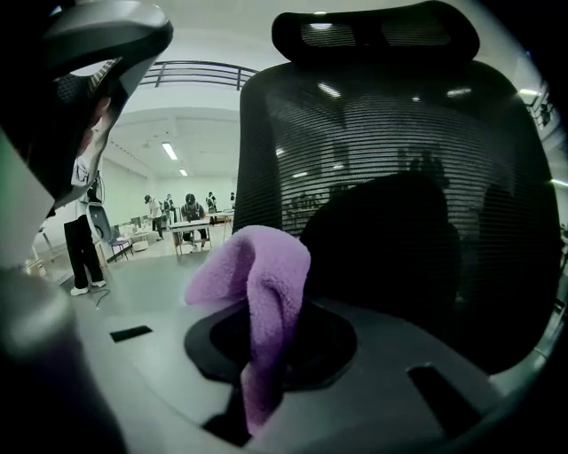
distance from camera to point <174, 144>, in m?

Roughly 2.523 m.

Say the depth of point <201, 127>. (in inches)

Estimated at 86.5 in.

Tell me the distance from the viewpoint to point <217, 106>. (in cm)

About 162.2 cm.

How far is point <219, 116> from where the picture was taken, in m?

Roughly 2.005 m.

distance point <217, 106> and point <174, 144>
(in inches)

I get 72.3 in.

